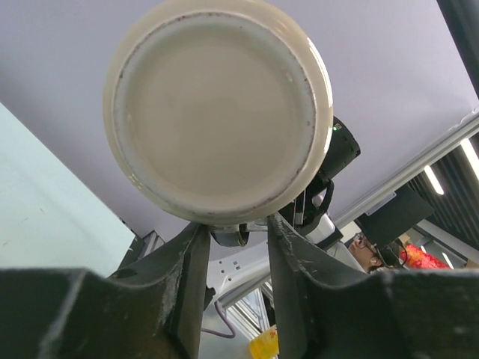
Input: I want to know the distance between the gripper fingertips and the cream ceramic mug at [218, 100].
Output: 2.7 in.
